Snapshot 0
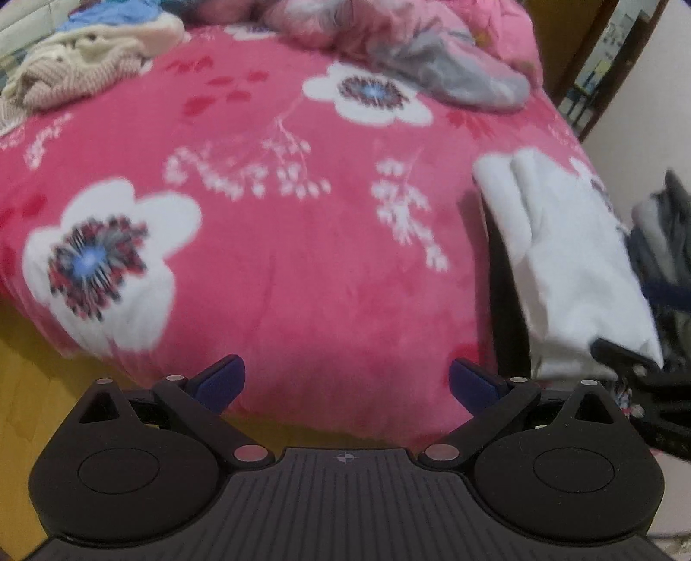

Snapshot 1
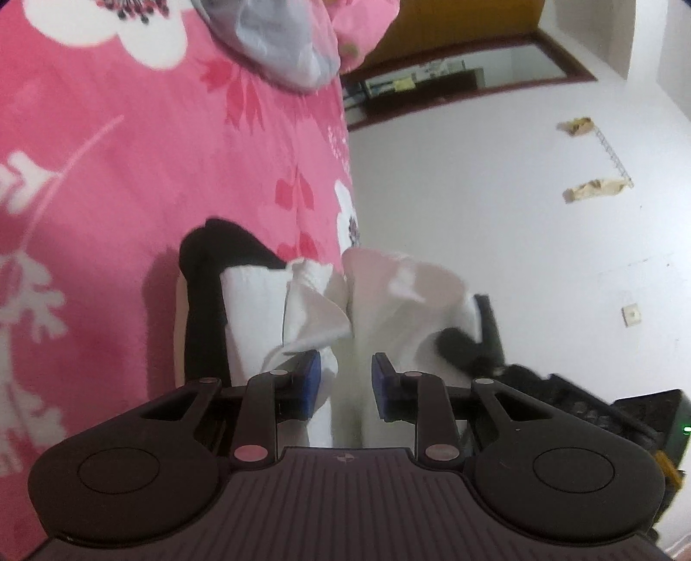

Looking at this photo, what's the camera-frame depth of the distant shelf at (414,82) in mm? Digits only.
2693

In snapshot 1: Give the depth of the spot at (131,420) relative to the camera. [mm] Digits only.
64

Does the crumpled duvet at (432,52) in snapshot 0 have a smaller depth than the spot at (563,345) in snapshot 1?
Yes.

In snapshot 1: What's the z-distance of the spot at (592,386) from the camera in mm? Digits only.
888

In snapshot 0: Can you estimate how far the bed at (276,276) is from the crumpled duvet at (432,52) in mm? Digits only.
541

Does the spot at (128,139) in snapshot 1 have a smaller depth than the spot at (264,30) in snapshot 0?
Yes.

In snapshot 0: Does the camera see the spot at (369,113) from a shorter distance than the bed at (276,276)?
No.

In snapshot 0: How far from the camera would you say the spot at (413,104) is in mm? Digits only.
521

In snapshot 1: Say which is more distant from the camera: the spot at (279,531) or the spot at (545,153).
spot at (545,153)

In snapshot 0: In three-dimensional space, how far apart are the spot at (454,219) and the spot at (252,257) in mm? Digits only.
240

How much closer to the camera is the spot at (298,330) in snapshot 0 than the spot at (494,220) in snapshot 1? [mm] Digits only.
1018

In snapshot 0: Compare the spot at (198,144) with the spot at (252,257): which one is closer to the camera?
spot at (252,257)

